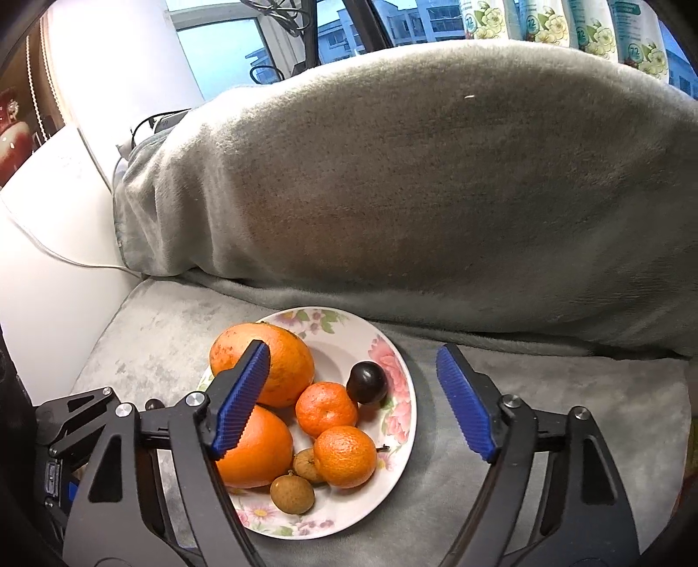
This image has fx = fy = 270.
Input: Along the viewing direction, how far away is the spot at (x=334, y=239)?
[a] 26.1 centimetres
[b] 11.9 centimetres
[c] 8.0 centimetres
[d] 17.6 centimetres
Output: d
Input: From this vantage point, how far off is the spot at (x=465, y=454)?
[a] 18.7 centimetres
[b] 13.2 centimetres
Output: b
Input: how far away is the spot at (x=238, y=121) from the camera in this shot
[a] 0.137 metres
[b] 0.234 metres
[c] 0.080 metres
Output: a
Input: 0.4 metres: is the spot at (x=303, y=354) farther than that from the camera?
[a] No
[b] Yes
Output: a
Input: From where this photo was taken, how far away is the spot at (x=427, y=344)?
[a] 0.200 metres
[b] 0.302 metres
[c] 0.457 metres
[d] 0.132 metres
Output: a
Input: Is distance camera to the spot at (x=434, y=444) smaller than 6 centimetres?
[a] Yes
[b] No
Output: b
